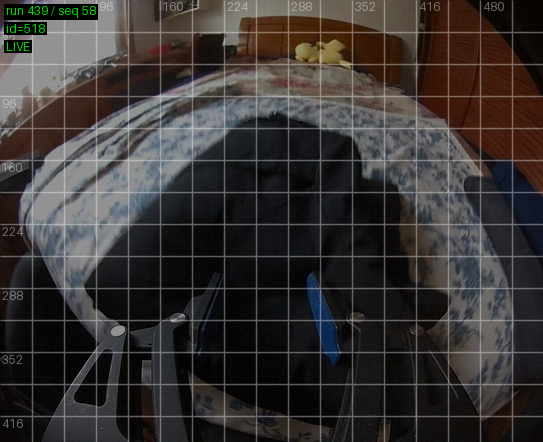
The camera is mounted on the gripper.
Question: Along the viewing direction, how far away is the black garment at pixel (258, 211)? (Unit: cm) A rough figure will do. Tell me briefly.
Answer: The black garment at pixel (258, 211) lies at roughly 14 cm from the camera.

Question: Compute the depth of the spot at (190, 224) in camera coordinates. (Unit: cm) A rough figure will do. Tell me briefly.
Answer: From the lens, the spot at (190, 224) is about 13 cm away.

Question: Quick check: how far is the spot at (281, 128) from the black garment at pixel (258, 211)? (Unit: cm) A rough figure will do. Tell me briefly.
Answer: Straight-line distance, the spot at (281, 128) to the black garment at pixel (258, 211): 12 cm.

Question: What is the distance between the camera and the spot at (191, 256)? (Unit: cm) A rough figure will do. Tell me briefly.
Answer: In this image, the depth of the spot at (191, 256) is roughly 12 cm.

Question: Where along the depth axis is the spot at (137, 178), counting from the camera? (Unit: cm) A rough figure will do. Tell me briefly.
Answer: The spot at (137, 178) lies at roughly 30 cm from the camera.

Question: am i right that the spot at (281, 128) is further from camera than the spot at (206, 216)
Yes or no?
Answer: yes

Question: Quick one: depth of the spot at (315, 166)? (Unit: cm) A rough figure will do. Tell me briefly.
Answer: Along the camera's viewing axis, the spot at (315, 166) is 17 cm out.

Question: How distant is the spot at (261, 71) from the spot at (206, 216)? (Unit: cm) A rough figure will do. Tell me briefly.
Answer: The spot at (261, 71) lies at a distance from the spot at (206, 216) of about 141 cm.

